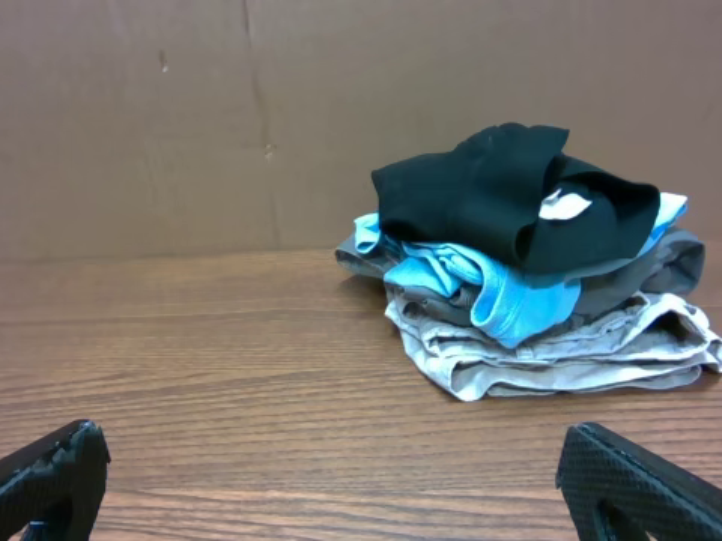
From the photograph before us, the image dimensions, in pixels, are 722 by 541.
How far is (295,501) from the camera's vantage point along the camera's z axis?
0.295 metres

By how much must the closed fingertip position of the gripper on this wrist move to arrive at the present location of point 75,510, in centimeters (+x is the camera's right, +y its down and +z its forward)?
(-4.4, 0.8, -1.3)

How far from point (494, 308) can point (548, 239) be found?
0.194 feet

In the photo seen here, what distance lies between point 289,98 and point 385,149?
125 mm

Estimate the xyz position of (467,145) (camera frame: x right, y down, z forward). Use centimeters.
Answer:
(9.7, -11.6, 45.7)

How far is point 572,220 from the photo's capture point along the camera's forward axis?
1.117ft

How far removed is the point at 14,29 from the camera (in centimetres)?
50.6

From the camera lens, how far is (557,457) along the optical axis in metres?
0.319

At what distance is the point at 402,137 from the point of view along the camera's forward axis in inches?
22.35

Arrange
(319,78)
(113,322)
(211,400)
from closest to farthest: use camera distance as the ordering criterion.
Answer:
(211,400), (113,322), (319,78)

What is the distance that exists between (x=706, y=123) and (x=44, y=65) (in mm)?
743

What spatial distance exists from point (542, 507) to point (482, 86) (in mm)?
424

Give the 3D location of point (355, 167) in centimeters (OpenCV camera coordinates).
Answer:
(-0.7, -12.3, 58.5)

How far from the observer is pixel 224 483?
30.9 cm

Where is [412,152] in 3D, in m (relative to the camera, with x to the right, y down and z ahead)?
(0.060, -0.138, 0.576)

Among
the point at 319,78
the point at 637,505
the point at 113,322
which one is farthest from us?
the point at 319,78

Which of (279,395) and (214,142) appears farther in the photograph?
(214,142)

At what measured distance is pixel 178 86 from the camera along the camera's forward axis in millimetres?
538

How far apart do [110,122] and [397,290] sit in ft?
1.313

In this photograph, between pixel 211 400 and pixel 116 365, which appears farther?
pixel 116 365

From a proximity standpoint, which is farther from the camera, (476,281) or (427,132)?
(427,132)

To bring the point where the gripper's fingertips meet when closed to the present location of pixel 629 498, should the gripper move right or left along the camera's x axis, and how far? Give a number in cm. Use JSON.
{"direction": "right", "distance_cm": 4.7}

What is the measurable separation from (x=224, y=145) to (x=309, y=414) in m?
0.352

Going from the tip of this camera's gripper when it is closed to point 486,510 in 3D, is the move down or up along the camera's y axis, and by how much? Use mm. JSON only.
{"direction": "down", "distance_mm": 105}

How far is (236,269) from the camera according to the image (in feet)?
1.954

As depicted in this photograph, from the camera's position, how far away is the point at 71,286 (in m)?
0.574

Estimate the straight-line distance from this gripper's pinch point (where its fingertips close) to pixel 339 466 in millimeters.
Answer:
242
